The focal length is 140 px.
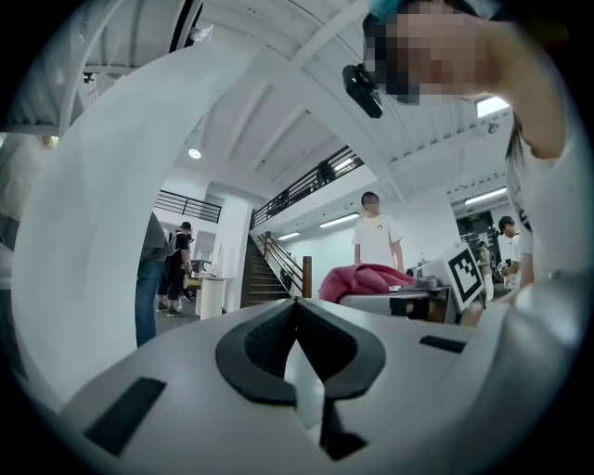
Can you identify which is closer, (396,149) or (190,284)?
(396,149)

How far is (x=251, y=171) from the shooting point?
623.1 cm

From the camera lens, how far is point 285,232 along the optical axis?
5.113 metres

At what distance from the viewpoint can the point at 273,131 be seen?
14.453ft

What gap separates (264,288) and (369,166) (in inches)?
117.28

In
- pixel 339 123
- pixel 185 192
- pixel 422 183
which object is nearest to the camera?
pixel 339 123

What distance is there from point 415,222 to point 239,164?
23.040 feet

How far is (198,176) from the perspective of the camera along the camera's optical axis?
5037 mm

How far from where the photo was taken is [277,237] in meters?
5.210

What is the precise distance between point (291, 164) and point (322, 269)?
468.9 centimetres

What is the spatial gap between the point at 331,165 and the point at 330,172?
20.6 centimetres

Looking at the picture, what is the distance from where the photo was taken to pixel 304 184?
4.052 metres

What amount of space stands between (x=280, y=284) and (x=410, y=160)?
355.3 cm

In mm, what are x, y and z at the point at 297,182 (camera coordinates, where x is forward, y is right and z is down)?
(4040, 9, -1599)

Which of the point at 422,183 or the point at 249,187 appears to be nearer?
the point at 422,183

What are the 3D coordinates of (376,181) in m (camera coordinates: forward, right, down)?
(2.002, 1.278, -0.875)

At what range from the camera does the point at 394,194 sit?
8.461ft

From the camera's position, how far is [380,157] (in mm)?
1621

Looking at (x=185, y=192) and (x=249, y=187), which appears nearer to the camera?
(x=185, y=192)

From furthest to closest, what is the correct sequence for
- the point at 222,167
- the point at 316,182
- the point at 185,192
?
the point at 222,167 → the point at 185,192 → the point at 316,182

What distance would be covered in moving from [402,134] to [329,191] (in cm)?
165.5

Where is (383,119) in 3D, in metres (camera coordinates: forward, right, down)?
(1.210, 1.025, -1.380)

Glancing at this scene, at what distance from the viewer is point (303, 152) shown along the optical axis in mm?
5255
